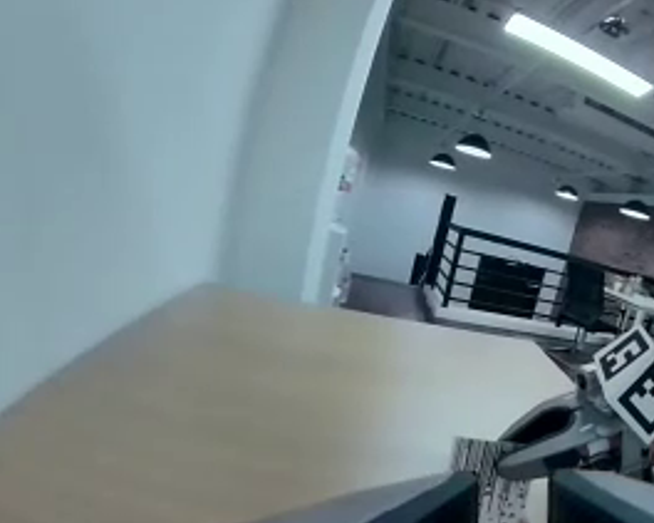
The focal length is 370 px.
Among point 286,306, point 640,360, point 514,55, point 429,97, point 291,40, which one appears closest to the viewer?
point 640,360

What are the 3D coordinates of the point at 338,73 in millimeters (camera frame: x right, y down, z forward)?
(3, -641, 1271)

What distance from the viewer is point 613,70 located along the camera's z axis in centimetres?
197.1

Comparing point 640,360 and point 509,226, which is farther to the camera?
point 509,226

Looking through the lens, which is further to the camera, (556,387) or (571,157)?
(571,157)

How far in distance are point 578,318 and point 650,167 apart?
2.582 meters

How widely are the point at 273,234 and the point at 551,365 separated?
3.286 ft

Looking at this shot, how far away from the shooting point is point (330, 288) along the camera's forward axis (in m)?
2.133

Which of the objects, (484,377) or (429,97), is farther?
(429,97)

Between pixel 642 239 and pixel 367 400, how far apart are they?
4.567 metres

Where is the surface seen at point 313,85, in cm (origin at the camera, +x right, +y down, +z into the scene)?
(-7.5, -59.4, 128.9)

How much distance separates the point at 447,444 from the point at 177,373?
0.452 metres

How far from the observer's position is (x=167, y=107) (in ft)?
2.531

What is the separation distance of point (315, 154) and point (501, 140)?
3891 mm

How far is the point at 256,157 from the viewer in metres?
1.347

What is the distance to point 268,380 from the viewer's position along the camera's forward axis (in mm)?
673

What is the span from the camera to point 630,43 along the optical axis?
7.182 ft

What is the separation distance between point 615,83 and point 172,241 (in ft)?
9.798

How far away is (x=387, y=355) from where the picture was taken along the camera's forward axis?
32.64 inches

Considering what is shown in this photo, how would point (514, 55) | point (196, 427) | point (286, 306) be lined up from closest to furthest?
point (196, 427)
point (286, 306)
point (514, 55)

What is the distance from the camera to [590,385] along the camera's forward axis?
0.272 m

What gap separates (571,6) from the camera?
2219 millimetres

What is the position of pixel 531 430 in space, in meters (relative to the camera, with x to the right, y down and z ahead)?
(0.194, 0.177, 0.320)
